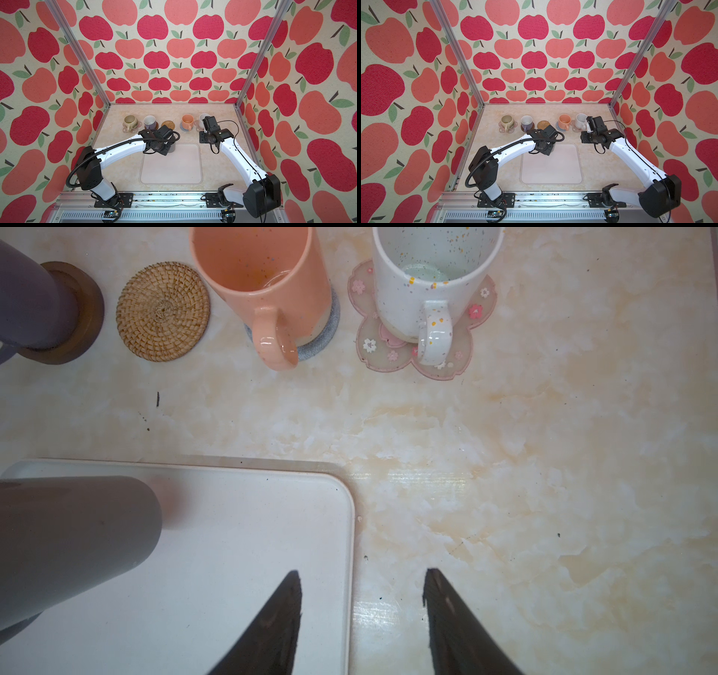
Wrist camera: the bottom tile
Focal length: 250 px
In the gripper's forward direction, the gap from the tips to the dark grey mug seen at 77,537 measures 5 centimetres.
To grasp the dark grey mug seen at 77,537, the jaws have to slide left.
